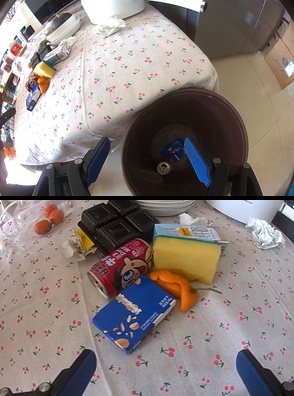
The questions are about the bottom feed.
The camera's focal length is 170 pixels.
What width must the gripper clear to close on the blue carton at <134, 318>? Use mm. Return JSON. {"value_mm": 60}
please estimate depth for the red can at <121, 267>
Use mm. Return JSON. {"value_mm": 196}
